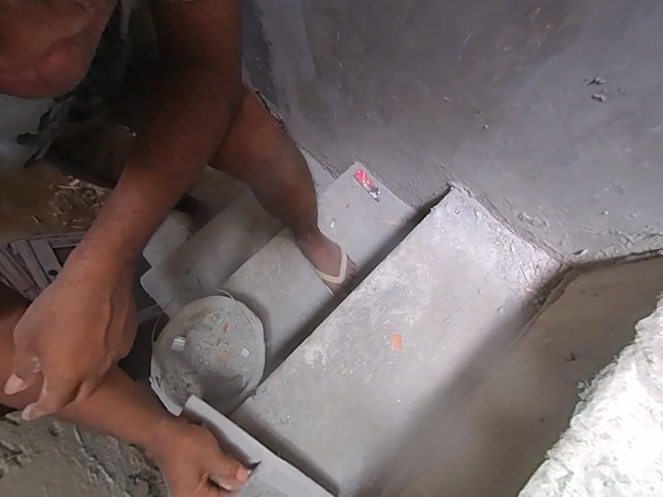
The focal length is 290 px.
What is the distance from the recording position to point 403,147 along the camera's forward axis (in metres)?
0.670

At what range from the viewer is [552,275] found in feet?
1.892

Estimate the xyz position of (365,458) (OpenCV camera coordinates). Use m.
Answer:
(0.057, 0.355, 0.489)

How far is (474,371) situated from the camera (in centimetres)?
52.3

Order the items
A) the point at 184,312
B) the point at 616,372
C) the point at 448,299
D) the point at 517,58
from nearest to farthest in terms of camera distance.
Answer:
the point at 616,372, the point at 517,58, the point at 448,299, the point at 184,312

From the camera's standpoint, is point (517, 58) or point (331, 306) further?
point (331, 306)

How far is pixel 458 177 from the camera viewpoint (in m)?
0.607

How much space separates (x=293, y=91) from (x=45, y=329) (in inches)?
32.56

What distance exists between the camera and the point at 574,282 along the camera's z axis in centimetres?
52.7

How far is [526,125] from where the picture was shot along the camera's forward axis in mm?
421

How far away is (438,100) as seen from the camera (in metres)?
0.504

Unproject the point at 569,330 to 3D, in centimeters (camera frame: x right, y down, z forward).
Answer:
(36.3, 12.5, 44.2)

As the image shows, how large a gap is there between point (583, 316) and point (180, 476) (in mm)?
609

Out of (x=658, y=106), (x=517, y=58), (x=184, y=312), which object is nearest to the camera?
(x=658, y=106)

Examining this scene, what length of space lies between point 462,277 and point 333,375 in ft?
1.039

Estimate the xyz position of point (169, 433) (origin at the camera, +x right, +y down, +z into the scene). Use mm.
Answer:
(-209, 239, 373)

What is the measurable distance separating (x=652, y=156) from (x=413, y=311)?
0.391m

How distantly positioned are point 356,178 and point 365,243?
0.658 feet

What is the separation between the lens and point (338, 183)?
872 mm

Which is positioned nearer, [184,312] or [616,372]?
[616,372]

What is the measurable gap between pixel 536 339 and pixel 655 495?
219 mm

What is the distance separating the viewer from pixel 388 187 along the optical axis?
2.856 ft

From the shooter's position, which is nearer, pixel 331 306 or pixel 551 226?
pixel 551 226
